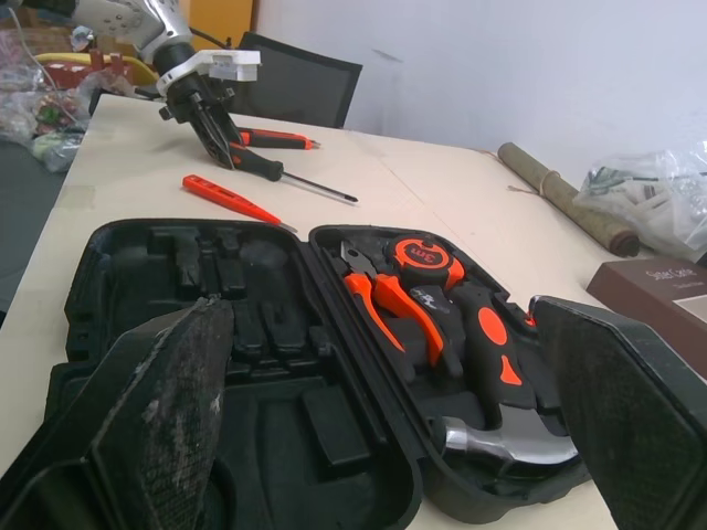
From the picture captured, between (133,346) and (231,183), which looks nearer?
(133,346)

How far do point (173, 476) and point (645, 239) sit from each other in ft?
2.13

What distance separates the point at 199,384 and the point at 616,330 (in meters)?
0.07

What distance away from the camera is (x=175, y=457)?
0.07 m

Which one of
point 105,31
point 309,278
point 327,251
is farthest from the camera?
point 105,31

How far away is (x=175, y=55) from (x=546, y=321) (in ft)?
1.58

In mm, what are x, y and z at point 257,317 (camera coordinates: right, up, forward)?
(-57, -30, 260)

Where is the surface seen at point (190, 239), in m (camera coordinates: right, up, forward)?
(-0.118, 0.020, 0.316)

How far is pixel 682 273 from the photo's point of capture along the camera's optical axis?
0.47m

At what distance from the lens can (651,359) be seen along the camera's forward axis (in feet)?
0.21

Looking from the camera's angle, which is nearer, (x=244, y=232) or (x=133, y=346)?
(x=133, y=346)

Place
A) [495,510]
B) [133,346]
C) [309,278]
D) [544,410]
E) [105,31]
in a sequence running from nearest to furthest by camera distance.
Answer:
[133,346] → [495,510] → [544,410] → [309,278] → [105,31]

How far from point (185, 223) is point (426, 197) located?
1.135 ft

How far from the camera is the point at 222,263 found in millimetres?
310

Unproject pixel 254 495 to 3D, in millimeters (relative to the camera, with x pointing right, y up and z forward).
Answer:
(-40, -93, 176)

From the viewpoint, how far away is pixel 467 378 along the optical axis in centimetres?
26.5

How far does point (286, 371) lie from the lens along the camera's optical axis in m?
0.24

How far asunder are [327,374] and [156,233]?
0.17 m

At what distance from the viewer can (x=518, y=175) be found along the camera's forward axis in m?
0.78

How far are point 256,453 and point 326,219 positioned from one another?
11.25 inches

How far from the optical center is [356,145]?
2.320 ft

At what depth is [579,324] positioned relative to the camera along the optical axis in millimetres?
80

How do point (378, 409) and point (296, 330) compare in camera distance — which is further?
point (296, 330)
